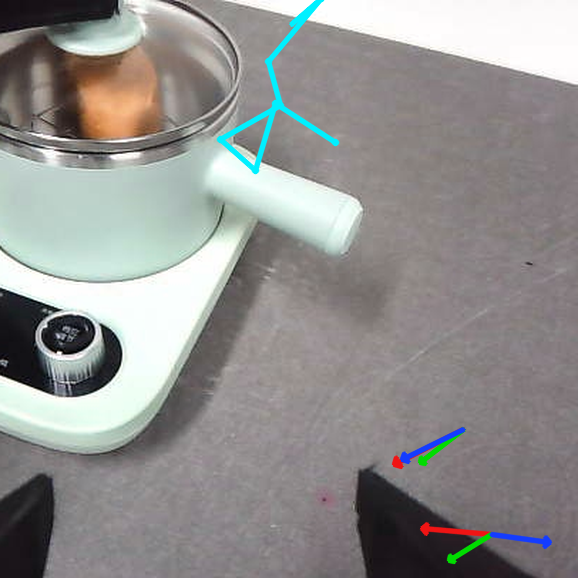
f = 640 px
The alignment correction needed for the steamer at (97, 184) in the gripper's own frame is 0.051 meters left and 0.030 meters up.
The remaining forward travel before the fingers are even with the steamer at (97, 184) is 0.213 meters.
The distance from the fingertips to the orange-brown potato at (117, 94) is 0.273 meters.
